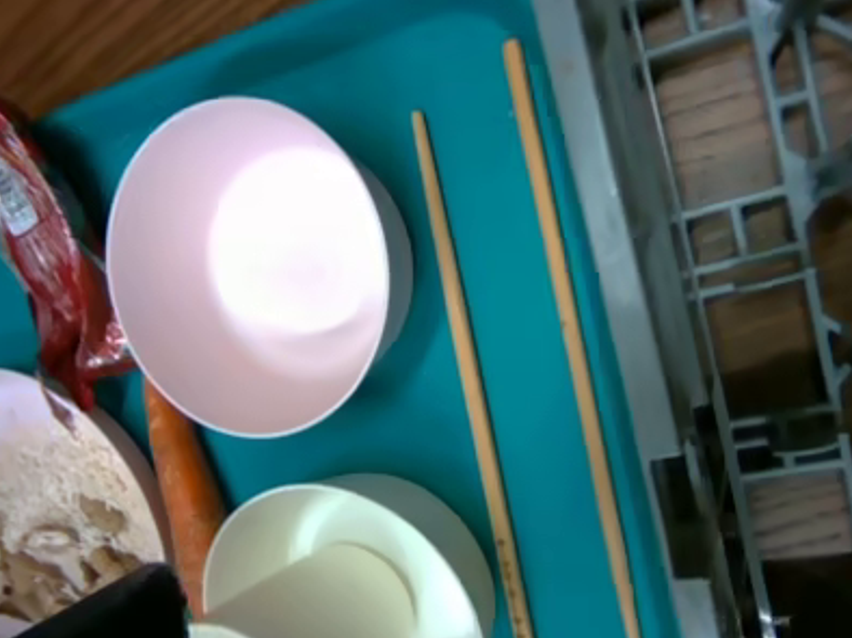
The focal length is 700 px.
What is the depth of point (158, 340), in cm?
27.4
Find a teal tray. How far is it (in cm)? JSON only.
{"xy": [377, 55], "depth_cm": 26.4}
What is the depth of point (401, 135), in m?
0.27
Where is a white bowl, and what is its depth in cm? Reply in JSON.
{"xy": [258, 249], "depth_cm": 29.2}
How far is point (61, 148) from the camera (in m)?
0.32
